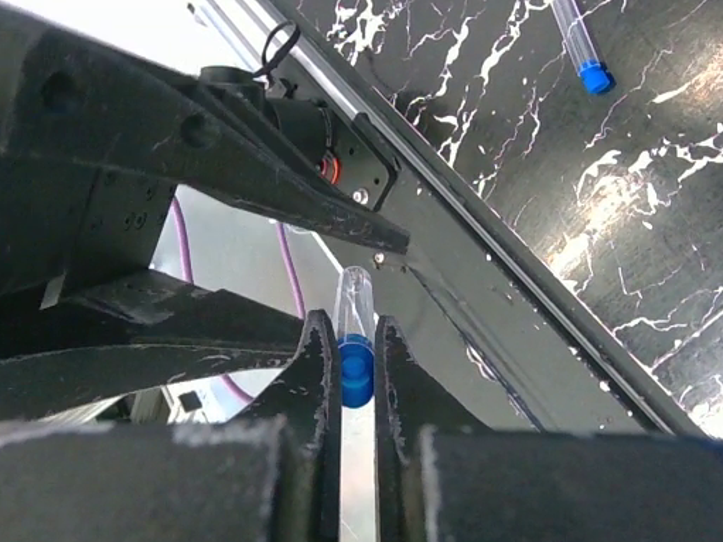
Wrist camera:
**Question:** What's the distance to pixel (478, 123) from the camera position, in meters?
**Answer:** It's roughly 0.387 meters from the lens.

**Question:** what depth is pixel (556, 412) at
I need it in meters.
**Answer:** Estimated at 0.372 meters.

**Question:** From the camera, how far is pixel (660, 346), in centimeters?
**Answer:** 31.7 centimeters, roughly.

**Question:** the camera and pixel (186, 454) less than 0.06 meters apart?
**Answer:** Yes

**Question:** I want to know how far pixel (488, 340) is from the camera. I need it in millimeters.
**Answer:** It's about 405 millimeters away.

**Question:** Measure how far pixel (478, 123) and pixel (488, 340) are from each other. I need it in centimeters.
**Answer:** I'd say 15.6 centimeters.

